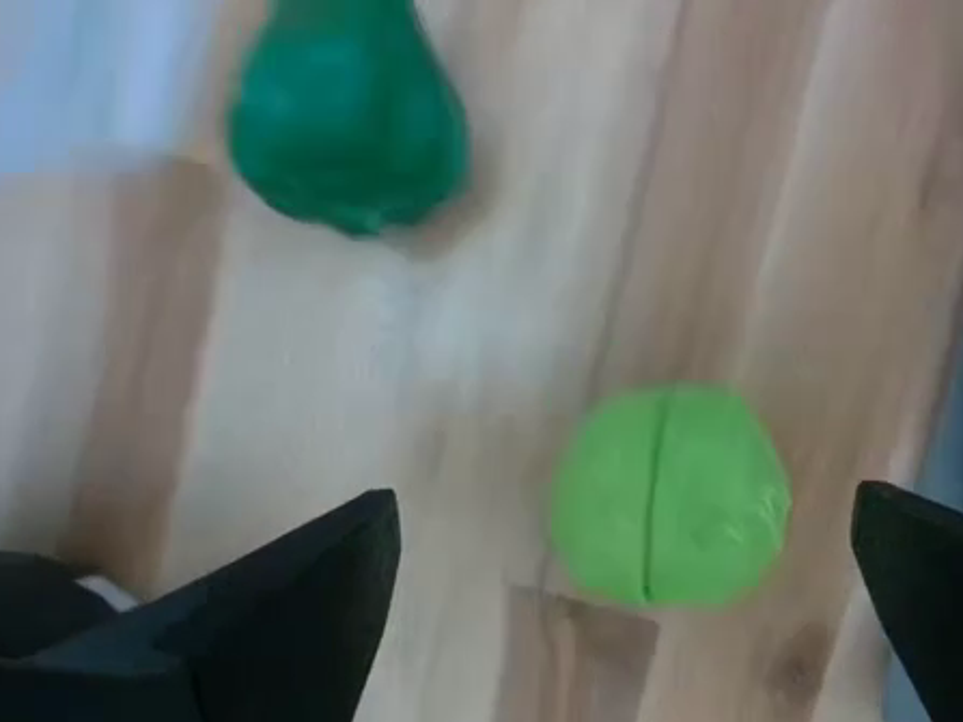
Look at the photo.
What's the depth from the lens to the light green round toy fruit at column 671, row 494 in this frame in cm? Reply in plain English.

That's 13.6 cm.

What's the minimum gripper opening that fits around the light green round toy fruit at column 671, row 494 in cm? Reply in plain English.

4.9 cm or so.

